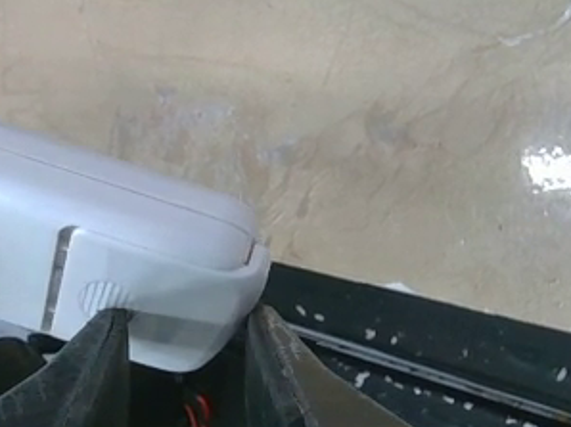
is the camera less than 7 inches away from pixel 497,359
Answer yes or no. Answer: No
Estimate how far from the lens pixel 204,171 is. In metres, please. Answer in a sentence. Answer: The depth of pixel 204,171 is 0.393 metres.
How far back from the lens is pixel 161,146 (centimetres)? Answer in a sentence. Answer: The camera sees pixel 161,146 at a depth of 41.0 centimetres.
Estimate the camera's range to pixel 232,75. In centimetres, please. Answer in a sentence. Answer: The estimated depth of pixel 232,75 from the camera is 36.4 centimetres.
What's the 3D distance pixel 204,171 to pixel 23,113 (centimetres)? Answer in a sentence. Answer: The straight-line distance between pixel 204,171 and pixel 23,113 is 17.6 centimetres.
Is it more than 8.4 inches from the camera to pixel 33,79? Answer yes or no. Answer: Yes
